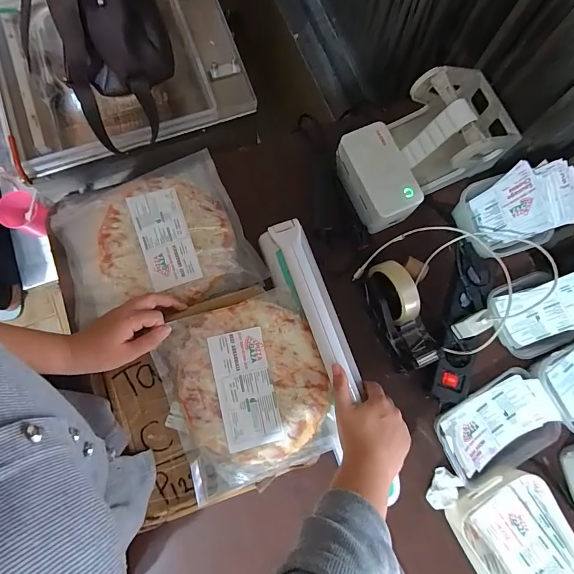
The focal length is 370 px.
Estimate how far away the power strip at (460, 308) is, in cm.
57.2
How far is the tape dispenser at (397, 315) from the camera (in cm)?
55.8
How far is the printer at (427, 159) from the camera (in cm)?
57.6
